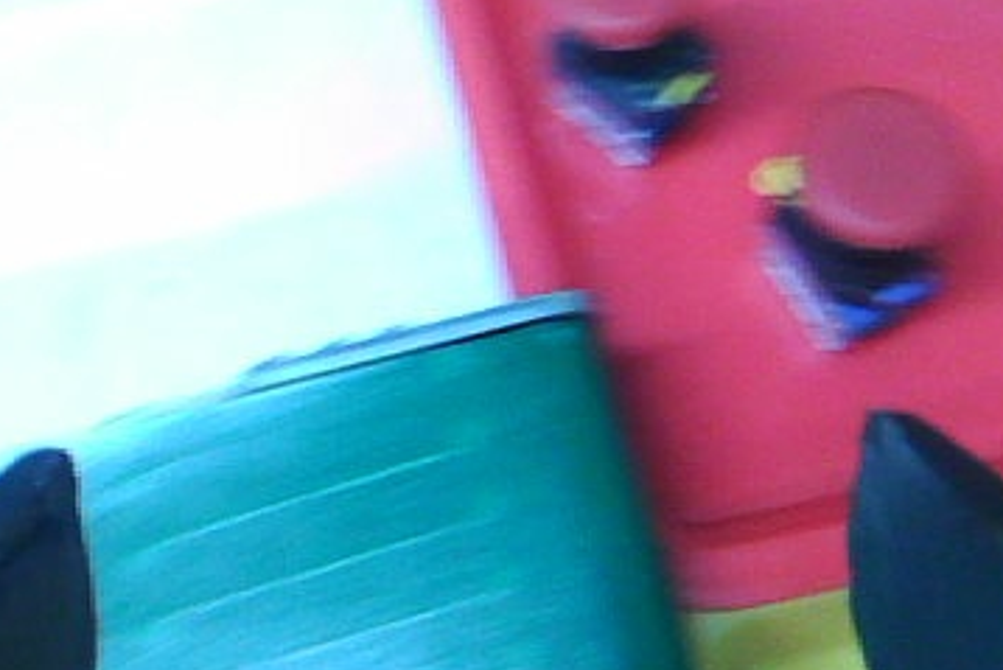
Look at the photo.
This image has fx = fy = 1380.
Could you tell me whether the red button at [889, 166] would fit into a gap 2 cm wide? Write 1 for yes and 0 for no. 0
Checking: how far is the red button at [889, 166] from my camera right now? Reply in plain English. Depth: 30 cm.
